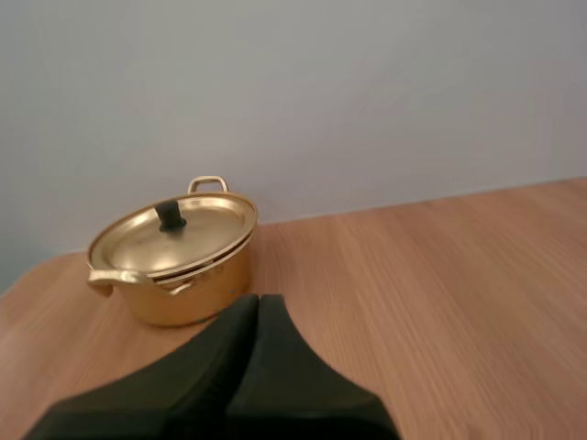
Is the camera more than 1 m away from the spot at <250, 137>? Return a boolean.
false
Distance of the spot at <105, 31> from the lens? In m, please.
0.386 m
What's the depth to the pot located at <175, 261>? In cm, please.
30.5 cm
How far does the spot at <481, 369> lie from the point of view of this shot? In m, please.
0.258 m
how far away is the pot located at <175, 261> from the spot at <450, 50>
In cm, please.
39.0 cm
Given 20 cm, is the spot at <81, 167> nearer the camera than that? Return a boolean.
false
